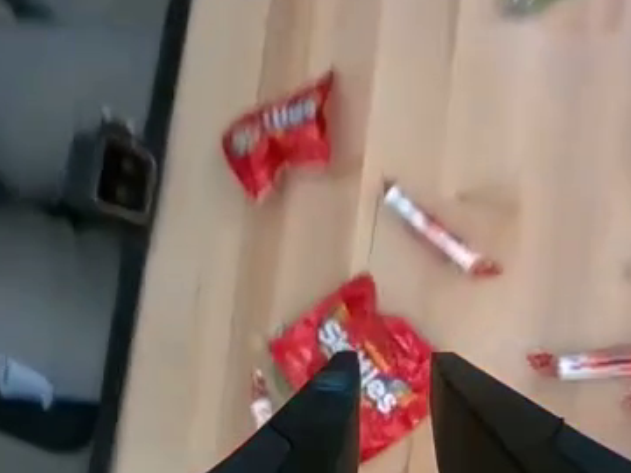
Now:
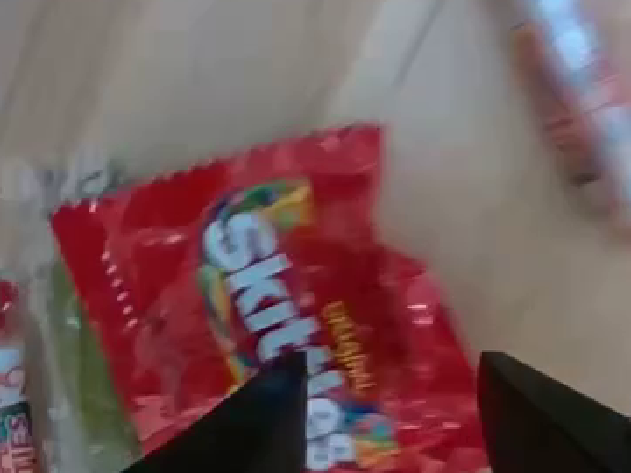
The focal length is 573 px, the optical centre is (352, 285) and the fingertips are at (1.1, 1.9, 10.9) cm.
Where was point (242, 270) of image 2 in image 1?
[334, 342]
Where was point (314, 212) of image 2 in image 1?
[349, 313]
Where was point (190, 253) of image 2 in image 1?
[314, 342]
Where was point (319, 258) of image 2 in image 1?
[357, 328]
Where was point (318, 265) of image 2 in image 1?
[357, 331]
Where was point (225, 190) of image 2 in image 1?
[319, 316]
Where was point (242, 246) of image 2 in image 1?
[331, 334]
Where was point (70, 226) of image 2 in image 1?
[275, 347]
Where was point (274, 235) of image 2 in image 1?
[339, 326]
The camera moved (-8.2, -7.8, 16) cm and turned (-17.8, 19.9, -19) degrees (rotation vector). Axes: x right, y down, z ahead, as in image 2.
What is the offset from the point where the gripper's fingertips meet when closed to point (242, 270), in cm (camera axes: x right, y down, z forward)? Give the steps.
Same point in image 1: (334, 342)
Lens distortion: small
Without the rotation = (334, 342) rotated by (17.8, -19.9, 19) degrees = (135, 115)
Shift in y = 115 - 270 = -155 px
Pixels from centre = 115 - 285 = -170 px
Depth = (focal length * move down - pixels from centre * move ahead) / shift = (573 * (-7.8) - (-170) * 16) / (-155) = (-4469.4 - (-2720)) / (-155) = -1749.4 / (-155) = 11.3 cm
Right of the camera = (x - centre x) * depth / focal length = (242 - 352) * 11.3 / 573 = -2.2 cm
Down from the camera = (y - centre y) * depth / focal length = (270 - 285) * 11.3 / 573 = -0.3 cm
Offset = (right, down, depth) - fingertips = (-2.2, -0.3, 11.3) - (1.1, 1.9, 10.9) = (-3.3, -2.2, 0.4) cm
Between the fingers? no
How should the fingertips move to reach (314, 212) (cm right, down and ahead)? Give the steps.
Same point in image 1: (349, 313)
Lens distortion: small
Without the rotation = (349, 313) rotated by (17.8, -19.9, 19) degrees = (161, 90)
Shift in x = 161 - 314 = -153 px
Pixels from centre = 161 - 352 = -191 px
Depth = (focal length * move right - pixels from centre * move ahead) / shift = (573 * (-8.2) - (-191) * 16) / (-153) = (-4698.6 - (-3056)) / (-153) = -1642.6 / (-153) = 10.7 cm
Right of the camera = (x - centre x) * depth / focal length = (314 - 352) * 10.7 / 573 = -0.7 cm
Down from the camera = (y - centre y) * depth / focal length = (212 - 285) * 10.7 / 573 = -1.4 cm
Offset = (right, down, depth) - fingertips = (-0.7, -1.4, 10.7) - (1.1, 1.9, 10.9) = (-1.8, -3.3, -0.2) cm
Between the fingers? no
